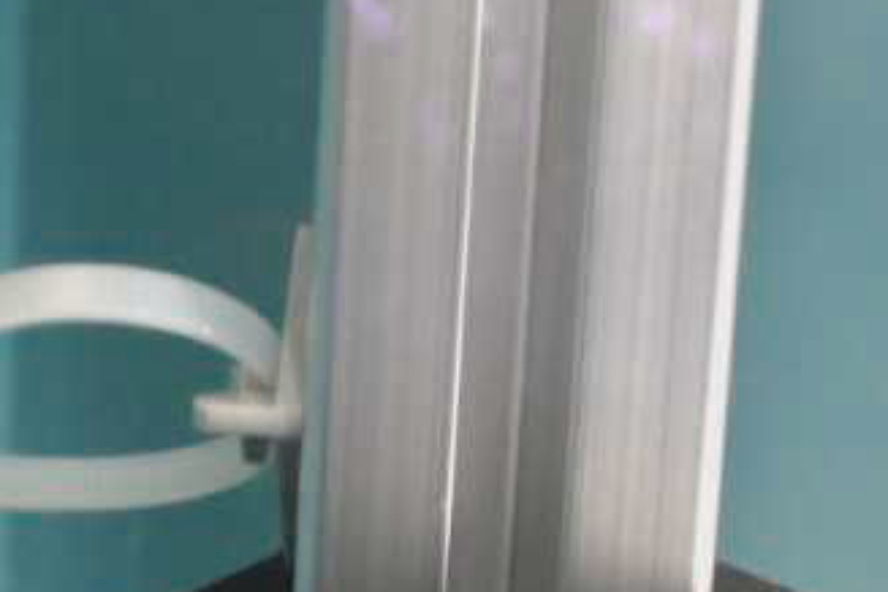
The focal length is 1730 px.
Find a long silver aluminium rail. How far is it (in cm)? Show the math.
Position in the image: (539, 71)
Opposite edges: (303, 481), (715, 507)
Span in pixels = √((715 - 303)² + (507 - 481)²) = 413 px
Real span ≈ 2.7 cm
Depth = focal length · real span / span in pixels = 1730 · 2.7 / 413 = 11.3 cm
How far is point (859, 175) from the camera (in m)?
0.241
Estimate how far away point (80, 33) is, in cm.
23.4
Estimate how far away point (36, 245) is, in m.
0.241
